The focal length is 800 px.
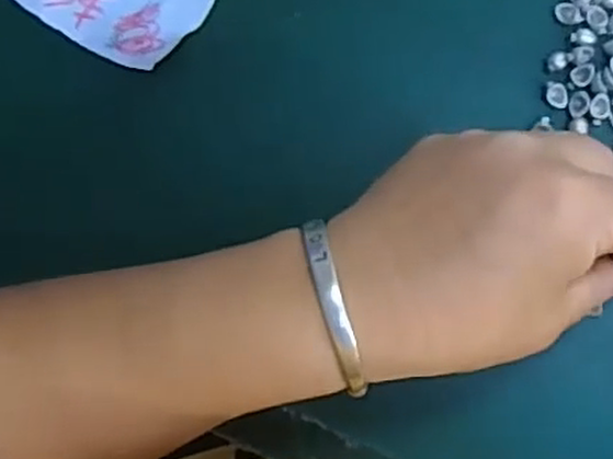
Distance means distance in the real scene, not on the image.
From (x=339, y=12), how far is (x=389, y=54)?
0.086 ft

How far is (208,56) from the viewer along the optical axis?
1.029 feet

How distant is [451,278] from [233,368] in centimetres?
6.9

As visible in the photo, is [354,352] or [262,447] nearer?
[354,352]

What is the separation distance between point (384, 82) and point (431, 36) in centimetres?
2.6

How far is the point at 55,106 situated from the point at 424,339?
6.98 inches

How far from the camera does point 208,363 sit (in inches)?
9.21

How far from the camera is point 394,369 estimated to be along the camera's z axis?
237mm

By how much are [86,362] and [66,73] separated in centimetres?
13.1

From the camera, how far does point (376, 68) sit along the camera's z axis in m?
0.32

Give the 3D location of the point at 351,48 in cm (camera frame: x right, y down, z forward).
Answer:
(1.8, -7.3, 31.6)

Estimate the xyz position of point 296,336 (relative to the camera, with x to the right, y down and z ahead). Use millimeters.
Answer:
(-3, 31, 235)

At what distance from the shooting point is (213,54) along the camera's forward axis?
1.030 ft

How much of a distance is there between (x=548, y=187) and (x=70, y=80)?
19.0 cm

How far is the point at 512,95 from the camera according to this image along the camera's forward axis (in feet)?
0.99

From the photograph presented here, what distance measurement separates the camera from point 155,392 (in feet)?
0.76

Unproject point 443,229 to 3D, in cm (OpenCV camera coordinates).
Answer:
(4.0, 0.0, 22.8)

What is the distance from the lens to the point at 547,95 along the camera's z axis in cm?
29.9

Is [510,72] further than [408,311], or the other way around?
[510,72]

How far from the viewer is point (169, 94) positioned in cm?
31.0
